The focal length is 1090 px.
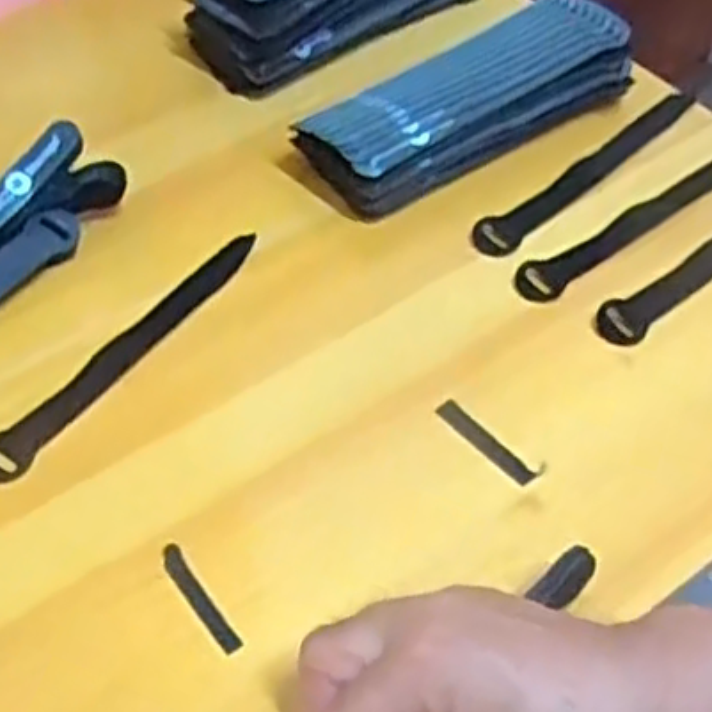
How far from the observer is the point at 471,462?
514mm

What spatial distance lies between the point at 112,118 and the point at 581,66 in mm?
319

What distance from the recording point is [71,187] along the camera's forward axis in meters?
0.603

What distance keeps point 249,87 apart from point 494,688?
467mm

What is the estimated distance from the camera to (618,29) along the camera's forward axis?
26.29 inches

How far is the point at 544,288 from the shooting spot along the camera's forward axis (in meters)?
0.589

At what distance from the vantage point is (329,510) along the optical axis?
49.4 centimetres

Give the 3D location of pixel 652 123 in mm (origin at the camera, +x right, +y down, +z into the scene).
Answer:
(182, -142, 677)

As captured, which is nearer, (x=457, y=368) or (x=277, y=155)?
(x=457, y=368)

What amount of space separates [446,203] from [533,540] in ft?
0.751

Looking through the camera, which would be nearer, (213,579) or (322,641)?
(322,641)

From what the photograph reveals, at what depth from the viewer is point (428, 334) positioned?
57.4cm

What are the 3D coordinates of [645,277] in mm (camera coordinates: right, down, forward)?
(159, -42, 598)

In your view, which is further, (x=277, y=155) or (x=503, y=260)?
(x=277, y=155)

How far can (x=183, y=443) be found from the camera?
1.713 ft

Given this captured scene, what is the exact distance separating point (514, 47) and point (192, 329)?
26.1 cm

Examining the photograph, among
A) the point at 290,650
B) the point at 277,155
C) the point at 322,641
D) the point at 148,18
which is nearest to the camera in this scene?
the point at 322,641

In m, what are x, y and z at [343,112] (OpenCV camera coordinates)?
(-0.006, -0.136, 0.632)

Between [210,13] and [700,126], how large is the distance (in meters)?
0.310

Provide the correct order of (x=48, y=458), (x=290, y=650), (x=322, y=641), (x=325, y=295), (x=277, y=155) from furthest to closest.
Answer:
(x=277, y=155) → (x=325, y=295) → (x=48, y=458) → (x=290, y=650) → (x=322, y=641)

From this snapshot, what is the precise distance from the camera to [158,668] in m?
0.452

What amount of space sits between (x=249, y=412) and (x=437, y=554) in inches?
4.62

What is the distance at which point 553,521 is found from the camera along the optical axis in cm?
49.1
